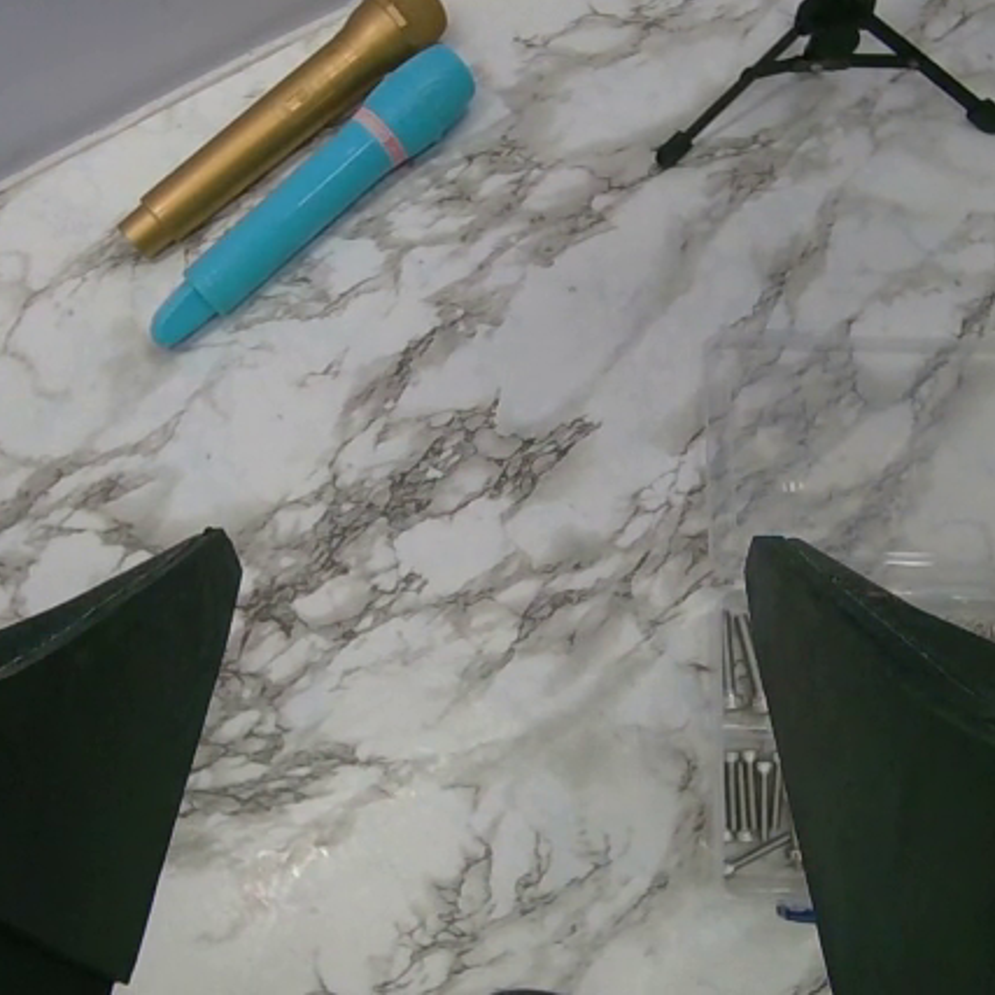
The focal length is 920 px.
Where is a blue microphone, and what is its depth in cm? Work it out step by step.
Pixel: (418, 103)
Edge pixels: (165, 345), (461, 61)
Size in the image = sqrt((461 - 165)^2 + (345 - 61)^2) = 410 px
Actual size ≈ 23.3 cm
Distance = focal length * actual size / size in the image = 920 * 23.3 / 410 = 52.3 cm
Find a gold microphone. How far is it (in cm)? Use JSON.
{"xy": [397, 17], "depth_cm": 53.0}
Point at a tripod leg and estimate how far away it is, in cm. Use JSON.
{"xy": [681, 143], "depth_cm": 52.7}
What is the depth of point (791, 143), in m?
0.537
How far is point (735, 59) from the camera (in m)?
0.559
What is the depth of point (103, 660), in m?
0.104
